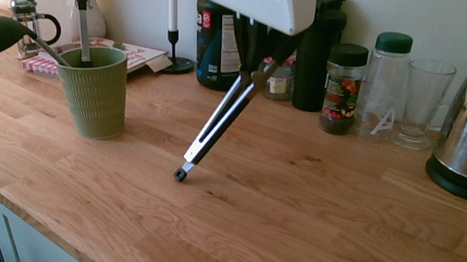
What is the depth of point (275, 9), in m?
0.544
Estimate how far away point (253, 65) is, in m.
0.654
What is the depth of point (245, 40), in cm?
63.0
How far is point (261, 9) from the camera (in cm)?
56.4
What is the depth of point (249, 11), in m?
0.584
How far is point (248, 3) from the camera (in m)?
0.580
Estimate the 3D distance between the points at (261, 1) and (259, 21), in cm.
2.8
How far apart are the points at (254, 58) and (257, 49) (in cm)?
1.4
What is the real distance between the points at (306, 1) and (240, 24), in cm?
12.4
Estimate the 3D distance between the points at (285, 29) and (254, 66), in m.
0.117
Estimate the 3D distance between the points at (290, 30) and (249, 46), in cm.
9.5
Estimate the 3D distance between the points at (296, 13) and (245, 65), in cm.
14.7
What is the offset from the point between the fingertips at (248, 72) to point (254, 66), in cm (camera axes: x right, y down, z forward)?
0.6, -0.5, -1.6
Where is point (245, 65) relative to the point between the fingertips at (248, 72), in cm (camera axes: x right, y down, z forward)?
-0.7, -0.6, -1.8
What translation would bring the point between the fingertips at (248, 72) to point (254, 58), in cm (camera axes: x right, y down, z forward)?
0.4, -1.5, -3.1
